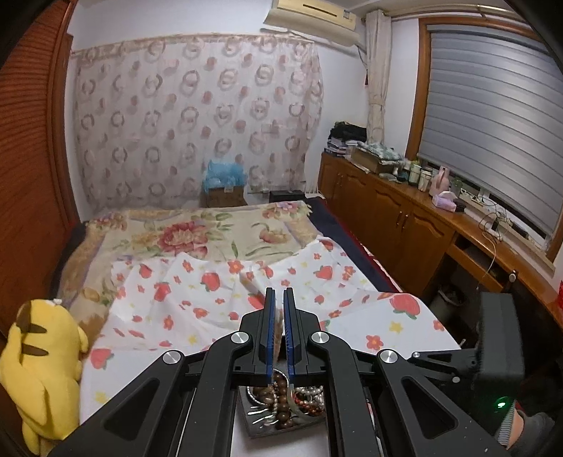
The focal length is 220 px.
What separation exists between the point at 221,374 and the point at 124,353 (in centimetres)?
33.7

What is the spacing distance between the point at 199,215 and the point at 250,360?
122.8 cm

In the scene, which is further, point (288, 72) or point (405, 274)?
point (288, 72)

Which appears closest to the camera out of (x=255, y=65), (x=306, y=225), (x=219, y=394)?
(x=219, y=394)

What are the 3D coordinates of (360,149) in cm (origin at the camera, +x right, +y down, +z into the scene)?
(65.0, -65.9, 166.4)

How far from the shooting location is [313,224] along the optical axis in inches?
49.79

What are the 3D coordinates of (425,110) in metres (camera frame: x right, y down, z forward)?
(1.246, -1.049, 1.410)

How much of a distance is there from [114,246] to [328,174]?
1942 millimetres

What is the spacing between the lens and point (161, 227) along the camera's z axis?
3.522 ft

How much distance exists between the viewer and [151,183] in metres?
1.697

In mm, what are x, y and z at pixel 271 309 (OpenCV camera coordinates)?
(-5, 38, 97)

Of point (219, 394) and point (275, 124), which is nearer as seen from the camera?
point (219, 394)

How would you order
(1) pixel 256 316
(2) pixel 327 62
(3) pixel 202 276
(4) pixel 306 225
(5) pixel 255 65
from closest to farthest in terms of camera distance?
(1) pixel 256 316, (3) pixel 202 276, (4) pixel 306 225, (5) pixel 255 65, (2) pixel 327 62

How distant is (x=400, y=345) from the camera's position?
0.317m

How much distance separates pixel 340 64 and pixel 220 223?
6.475 feet

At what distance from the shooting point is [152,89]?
130.4 centimetres

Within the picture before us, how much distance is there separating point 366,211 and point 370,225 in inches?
4.52

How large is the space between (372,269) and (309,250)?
31.5 cm

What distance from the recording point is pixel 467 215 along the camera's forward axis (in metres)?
1.162

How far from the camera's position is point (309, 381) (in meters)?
0.063

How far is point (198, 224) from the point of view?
3.730 feet

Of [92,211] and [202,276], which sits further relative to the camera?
[92,211]

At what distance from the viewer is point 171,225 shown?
43.19 inches
